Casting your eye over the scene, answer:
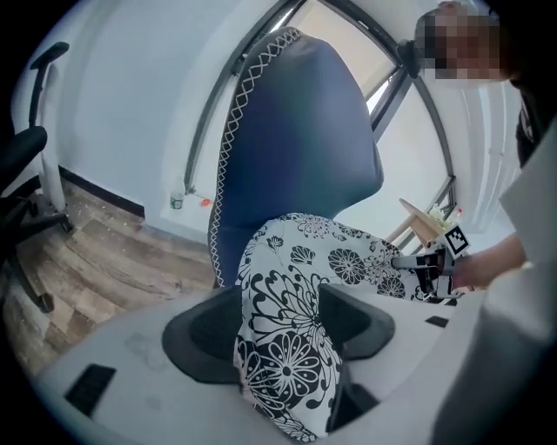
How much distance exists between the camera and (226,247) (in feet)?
0.556

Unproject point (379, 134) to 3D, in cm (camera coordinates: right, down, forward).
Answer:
(61.3, -54.0, 60.2)

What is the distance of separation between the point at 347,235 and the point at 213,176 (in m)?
0.748

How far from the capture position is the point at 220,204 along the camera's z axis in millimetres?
167

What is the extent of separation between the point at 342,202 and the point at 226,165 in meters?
0.293

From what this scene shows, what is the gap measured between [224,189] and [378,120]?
0.969m

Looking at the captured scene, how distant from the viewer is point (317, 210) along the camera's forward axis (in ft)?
0.924

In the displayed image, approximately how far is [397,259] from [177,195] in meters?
0.802

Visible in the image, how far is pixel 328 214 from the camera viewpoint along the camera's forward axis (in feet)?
1.035

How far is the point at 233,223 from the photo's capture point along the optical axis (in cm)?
18.9

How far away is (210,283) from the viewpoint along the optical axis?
0.495m

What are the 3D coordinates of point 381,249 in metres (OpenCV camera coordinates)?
(0.257, 0.072, 0.281)

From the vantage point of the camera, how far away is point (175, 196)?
49.4cm

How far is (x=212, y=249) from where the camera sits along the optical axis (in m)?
0.164

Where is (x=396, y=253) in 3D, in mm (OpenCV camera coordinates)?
(292, 80, 262)

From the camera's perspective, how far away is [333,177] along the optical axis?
25.1cm
